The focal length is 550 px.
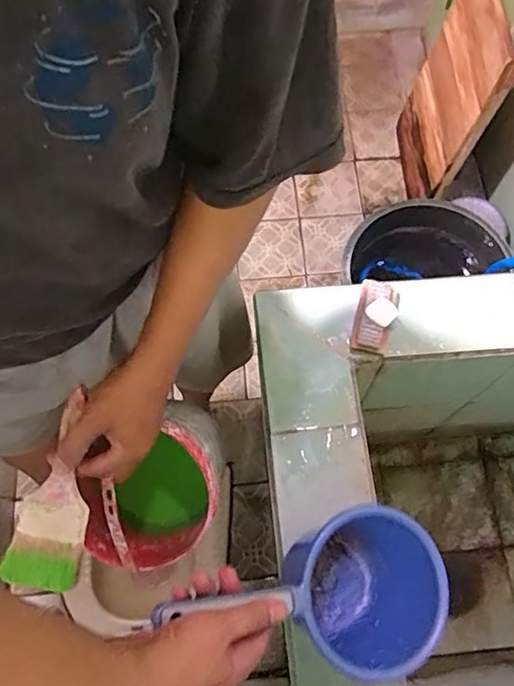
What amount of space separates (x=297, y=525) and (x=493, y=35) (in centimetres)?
125.9

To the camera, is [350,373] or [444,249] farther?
[444,249]

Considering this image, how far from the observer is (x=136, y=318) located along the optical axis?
0.591 m

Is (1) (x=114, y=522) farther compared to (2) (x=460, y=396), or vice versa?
(2) (x=460, y=396)

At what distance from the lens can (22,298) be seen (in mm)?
371

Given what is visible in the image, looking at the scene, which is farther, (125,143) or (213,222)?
(213,222)

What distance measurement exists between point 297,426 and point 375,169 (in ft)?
4.545

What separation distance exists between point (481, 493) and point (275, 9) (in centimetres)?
125.5

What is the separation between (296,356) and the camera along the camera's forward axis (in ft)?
2.399

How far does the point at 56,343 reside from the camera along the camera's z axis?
45.5cm

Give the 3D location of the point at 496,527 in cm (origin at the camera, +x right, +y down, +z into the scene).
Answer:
(56.7, 43.6, 125.8)

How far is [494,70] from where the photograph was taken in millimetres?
1271

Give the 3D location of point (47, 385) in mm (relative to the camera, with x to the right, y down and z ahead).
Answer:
(-258, 53, 682)

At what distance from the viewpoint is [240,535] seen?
1219mm

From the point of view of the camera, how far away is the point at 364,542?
0.592m

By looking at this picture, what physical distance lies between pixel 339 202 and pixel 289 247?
23.4cm

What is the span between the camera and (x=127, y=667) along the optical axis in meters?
0.349

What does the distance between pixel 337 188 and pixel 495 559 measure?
1.199 m

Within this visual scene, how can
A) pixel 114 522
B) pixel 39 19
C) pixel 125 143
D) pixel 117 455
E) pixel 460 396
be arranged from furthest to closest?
1. pixel 460 396
2. pixel 114 522
3. pixel 117 455
4. pixel 125 143
5. pixel 39 19

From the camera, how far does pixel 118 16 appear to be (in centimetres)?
23.1

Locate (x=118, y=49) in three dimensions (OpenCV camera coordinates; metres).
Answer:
(-0.060, -0.126, 0.241)

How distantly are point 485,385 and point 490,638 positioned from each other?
2.148ft

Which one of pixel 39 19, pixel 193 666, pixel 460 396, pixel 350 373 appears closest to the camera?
pixel 39 19
